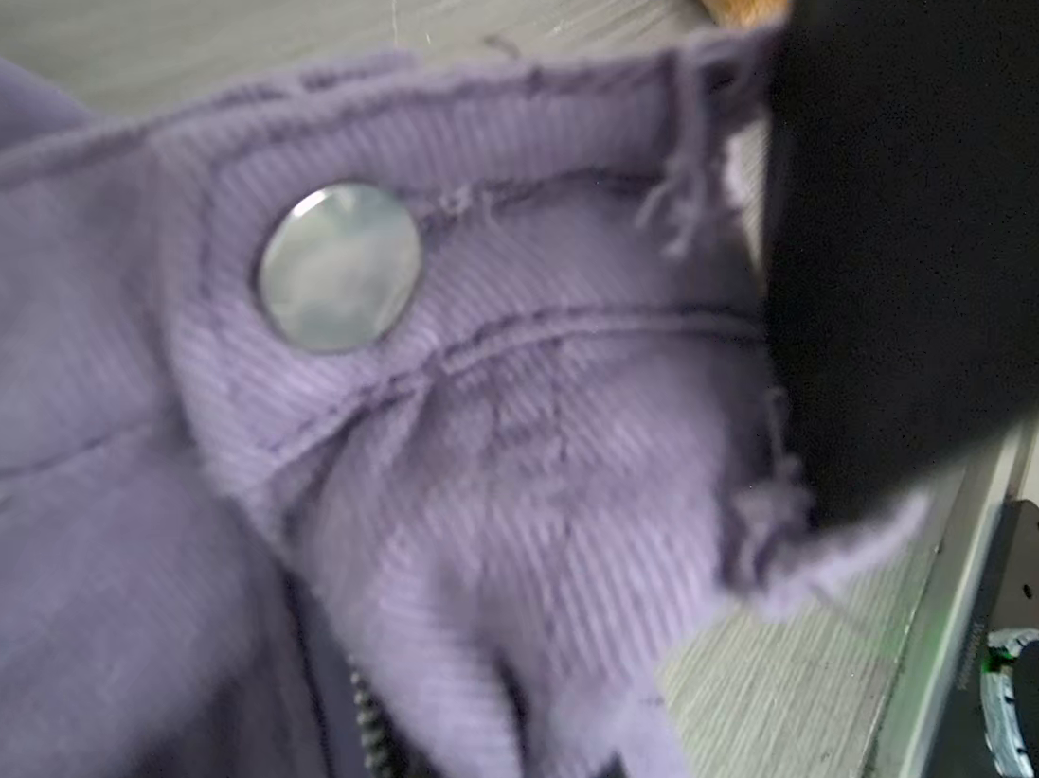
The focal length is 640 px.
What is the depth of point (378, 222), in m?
0.080
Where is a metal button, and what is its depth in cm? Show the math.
Location: (342, 256)
Opposite edges: (273, 231), (406, 305)
Size in pixels = √((406 − 273)² + (305 − 231)²) = 152 px
Real size ≈ 1.8 cm
Distance from the camera = focal length × real size ÷ size in pixels = 640 × 1.8 ÷ 152 = 7.6 cm
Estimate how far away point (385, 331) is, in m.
0.082
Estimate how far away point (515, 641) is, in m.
0.069
